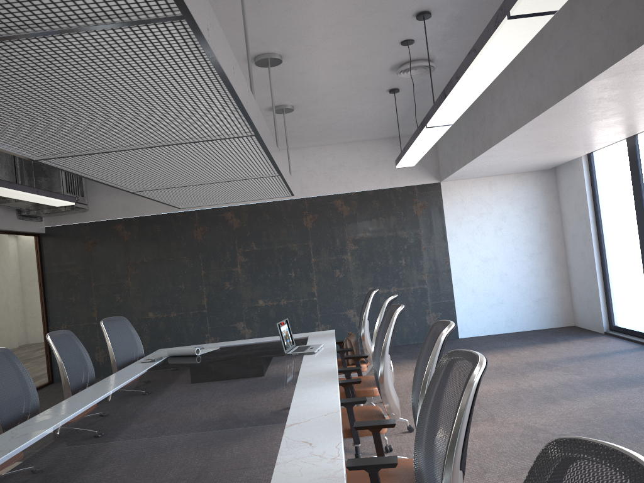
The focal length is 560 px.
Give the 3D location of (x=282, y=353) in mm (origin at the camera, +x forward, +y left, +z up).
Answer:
(4806, 339, -967)

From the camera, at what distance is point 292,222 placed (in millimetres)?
9068

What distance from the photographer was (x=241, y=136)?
3299 millimetres

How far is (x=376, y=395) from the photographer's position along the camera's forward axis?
440 cm

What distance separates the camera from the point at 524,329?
8.97m

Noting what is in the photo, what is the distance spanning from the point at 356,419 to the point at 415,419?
2.99ft

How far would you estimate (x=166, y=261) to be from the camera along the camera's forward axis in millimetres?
9080

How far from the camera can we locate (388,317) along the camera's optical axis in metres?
3.62

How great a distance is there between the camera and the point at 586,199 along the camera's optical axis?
8071mm

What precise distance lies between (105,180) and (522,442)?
3.74 m

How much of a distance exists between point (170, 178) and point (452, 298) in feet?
18.8

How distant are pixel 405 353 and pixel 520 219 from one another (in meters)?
2.95

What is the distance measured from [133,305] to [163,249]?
1027mm

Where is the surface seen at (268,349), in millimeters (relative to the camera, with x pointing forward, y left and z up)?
(5151, 497, -996)

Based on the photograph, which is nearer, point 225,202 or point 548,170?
point 225,202

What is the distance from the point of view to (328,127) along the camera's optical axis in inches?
309

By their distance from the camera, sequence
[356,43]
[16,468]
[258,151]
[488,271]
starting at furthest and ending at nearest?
[488,271] → [356,43] → [258,151] → [16,468]

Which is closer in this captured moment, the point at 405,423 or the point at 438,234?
the point at 405,423

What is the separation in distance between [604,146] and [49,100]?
670 cm

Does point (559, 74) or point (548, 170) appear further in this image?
point (548, 170)

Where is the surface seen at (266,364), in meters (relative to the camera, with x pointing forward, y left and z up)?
(4.38, 0.44, -0.97)

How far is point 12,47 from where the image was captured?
1.80 m

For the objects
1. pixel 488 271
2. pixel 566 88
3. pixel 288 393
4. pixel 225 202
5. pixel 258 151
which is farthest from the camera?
pixel 488 271
